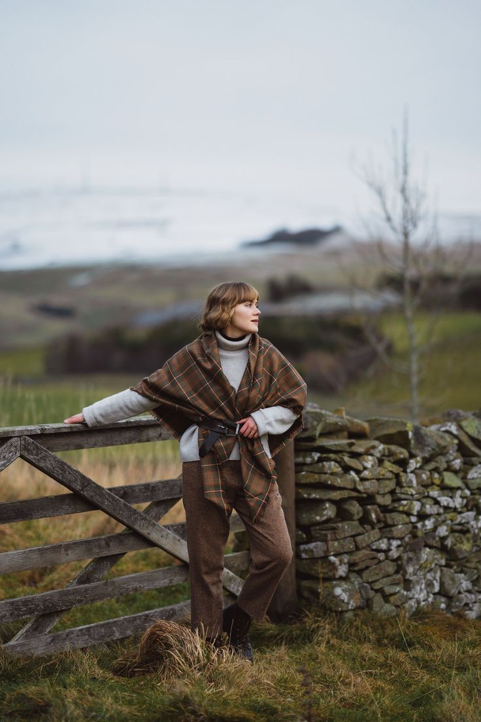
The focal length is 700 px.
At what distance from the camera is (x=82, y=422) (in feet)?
12.3

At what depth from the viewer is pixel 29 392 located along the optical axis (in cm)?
766

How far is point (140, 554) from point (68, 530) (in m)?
0.72

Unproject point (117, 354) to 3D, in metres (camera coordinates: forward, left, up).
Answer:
(24.89, 4.33, 0.24)

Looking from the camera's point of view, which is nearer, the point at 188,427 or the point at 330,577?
the point at 188,427

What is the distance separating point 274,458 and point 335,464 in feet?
1.42

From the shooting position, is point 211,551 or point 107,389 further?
point 107,389

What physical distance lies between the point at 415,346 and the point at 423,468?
6400 mm

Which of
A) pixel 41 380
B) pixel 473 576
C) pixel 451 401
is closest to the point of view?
pixel 473 576

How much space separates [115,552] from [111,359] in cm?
2070

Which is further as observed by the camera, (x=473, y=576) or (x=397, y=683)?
(x=473, y=576)

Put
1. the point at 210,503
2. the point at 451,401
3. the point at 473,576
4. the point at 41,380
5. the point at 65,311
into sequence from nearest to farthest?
1. the point at 210,503
2. the point at 473,576
3. the point at 41,380
4. the point at 451,401
5. the point at 65,311

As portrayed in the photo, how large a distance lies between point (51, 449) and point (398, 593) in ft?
9.10

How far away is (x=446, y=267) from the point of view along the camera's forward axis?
12.4m

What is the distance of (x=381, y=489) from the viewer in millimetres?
5008

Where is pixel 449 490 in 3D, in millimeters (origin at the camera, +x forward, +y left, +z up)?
(5602, -1667, -1033)

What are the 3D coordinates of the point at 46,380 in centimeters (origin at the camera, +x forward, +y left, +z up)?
(1282, 353, -35)

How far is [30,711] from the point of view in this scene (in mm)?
3033

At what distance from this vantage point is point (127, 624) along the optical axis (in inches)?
161

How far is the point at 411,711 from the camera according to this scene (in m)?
3.36

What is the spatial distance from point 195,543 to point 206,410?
27.3 inches

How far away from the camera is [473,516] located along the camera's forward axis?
5820 millimetres

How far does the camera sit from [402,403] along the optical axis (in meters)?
12.1
